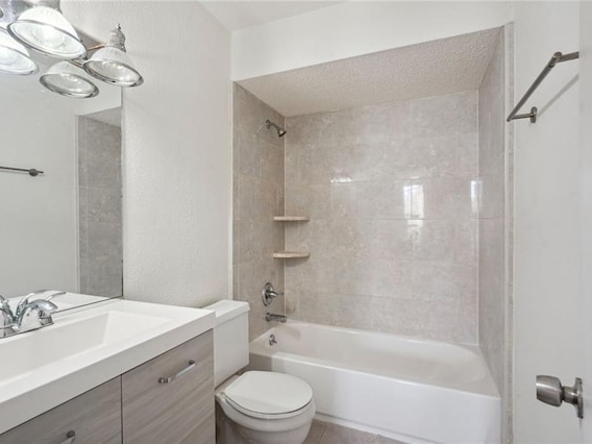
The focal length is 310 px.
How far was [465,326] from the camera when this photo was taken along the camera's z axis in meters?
2.27

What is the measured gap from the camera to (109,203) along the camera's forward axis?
4.26 ft

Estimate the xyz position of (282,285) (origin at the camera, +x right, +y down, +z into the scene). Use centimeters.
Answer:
(-12, 57, 277)

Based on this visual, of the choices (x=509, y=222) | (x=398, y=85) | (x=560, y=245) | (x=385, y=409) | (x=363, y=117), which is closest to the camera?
(x=560, y=245)

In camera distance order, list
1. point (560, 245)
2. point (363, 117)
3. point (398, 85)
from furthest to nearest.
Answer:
point (363, 117)
point (398, 85)
point (560, 245)

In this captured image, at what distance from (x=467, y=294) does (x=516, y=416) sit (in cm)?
93

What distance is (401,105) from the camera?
8.00 ft

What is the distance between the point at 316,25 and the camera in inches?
72.7

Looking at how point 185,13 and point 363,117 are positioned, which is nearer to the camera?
point 185,13

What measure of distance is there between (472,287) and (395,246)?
595 millimetres

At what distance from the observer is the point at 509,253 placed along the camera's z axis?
4.82 ft

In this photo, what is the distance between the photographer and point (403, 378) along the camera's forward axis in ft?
5.75

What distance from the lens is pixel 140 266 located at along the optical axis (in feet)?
4.63

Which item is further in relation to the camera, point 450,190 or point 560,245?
point 450,190

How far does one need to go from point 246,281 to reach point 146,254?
87 cm

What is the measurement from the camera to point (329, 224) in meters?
2.66

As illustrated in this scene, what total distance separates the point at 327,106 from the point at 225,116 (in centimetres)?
93

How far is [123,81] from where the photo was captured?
126 cm

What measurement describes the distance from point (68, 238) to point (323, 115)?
7.01 feet

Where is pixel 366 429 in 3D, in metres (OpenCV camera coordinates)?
(0.41, 1.23, 1.83)

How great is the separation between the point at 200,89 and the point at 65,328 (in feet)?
4.59

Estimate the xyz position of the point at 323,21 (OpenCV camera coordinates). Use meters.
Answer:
(0.16, -1.19, 1.83)
